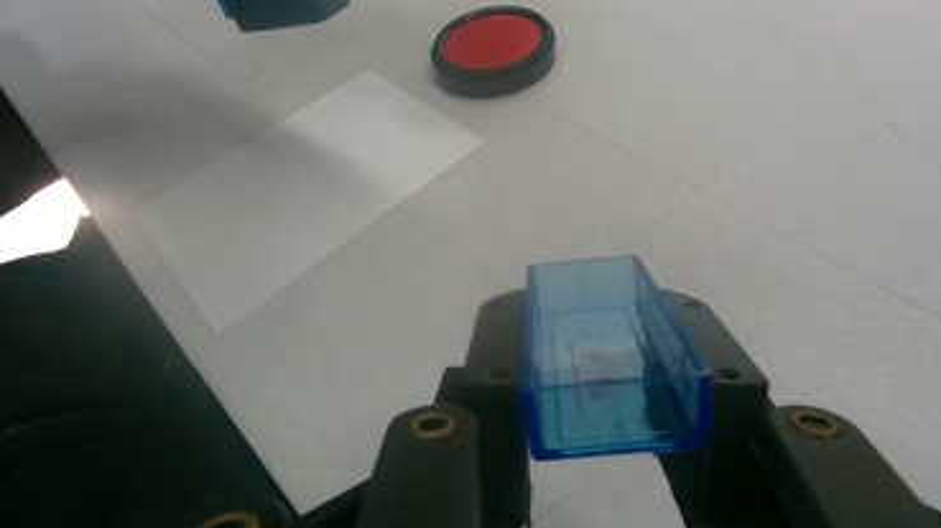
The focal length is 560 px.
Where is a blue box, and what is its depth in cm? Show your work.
Position in the image: (618, 381)
Edges: (527, 361), (698, 352)
Span in pixels = √((698 - 527)² + (361 - 352)²) = 171 px
Real span ≈ 2.5 cm
Depth = focal length × real span / span in pixels = 560 × 2.5 / 171 = 8.2 cm
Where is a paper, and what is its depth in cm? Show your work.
Position in the image: (261, 215)
Edges: (177, 273), (423, 103)
Span in pixels = √((423 - 177)² + (273 - 103)²) = 299 px
Real span ≈ 14.6 cm
Depth = focal length × real span / span in pixels = 560 × 14.6 / 299 = 27.3 cm
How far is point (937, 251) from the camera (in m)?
0.210
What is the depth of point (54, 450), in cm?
18.7
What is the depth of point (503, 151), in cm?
27.0
